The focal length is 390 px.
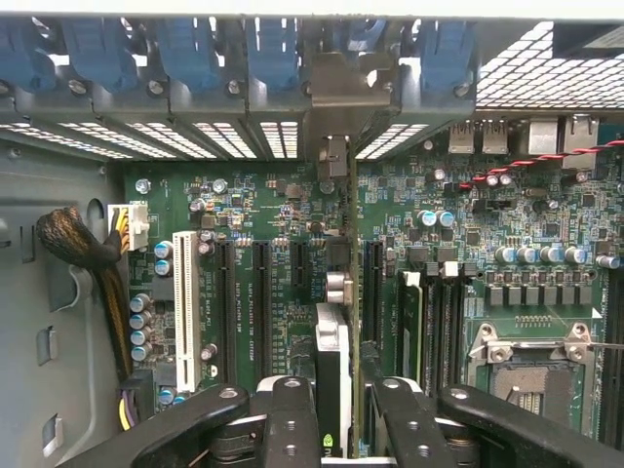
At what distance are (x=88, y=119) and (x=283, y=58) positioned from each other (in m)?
0.062

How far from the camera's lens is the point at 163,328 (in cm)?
21.5

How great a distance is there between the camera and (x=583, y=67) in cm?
12.1

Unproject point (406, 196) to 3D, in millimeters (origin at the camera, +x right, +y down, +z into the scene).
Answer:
(53, -24, 214)

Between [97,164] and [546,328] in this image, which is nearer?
[97,164]

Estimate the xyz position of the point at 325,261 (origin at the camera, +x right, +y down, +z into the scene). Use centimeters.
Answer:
(0.8, 1.3, 21.5)

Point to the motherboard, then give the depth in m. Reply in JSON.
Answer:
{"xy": [245, 224], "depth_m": 0.212}

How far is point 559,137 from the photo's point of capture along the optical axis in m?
0.187

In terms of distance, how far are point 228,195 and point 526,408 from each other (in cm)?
21.2

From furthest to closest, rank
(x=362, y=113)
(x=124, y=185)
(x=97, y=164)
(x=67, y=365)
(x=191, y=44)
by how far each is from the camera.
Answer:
(x=124, y=185) → (x=97, y=164) → (x=67, y=365) → (x=362, y=113) → (x=191, y=44)

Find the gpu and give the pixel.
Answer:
(333,361)

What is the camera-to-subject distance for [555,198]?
21.7 cm

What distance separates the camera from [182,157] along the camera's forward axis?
7.57 inches

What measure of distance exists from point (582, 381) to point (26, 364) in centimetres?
28.3

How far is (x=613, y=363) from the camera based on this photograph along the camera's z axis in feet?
0.736

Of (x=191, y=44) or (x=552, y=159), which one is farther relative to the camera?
(x=552, y=159)

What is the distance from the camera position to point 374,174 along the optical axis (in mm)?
212

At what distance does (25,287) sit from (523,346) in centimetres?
24.5

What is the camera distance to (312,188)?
212 mm
